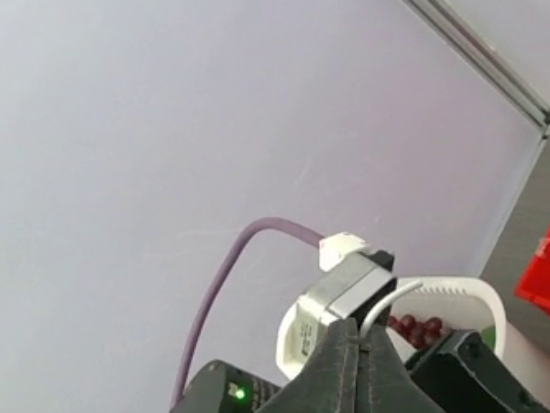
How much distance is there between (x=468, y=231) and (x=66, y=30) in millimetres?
623

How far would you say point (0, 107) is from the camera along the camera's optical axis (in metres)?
0.759

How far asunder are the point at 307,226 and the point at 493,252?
285 millimetres

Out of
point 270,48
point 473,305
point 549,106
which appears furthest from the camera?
point 549,106

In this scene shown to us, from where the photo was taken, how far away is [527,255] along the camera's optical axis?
0.862 m

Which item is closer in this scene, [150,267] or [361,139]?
[150,267]

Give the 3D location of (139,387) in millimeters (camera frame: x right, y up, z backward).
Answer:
(-168, -228, -822)

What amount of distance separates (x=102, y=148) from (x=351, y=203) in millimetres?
336

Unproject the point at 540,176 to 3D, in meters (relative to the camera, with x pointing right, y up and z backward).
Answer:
(0.398, 0.046, -0.930)

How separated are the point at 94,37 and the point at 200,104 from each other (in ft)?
0.453

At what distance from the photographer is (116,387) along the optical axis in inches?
31.98

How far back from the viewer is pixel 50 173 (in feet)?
2.552

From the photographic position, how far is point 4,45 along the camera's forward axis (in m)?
0.758

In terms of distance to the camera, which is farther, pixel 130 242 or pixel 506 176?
pixel 506 176

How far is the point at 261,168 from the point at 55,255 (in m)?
0.272

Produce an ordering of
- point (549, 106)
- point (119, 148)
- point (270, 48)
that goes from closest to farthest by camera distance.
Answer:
point (119, 148) < point (270, 48) < point (549, 106)

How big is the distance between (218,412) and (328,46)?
0.682m

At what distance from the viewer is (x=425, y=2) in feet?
3.045

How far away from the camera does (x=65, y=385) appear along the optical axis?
0.791 meters

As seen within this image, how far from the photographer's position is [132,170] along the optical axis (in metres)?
0.811

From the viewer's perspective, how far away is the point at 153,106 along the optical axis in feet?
2.679

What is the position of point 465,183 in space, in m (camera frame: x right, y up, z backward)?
(0.298, 0.037, -0.988)
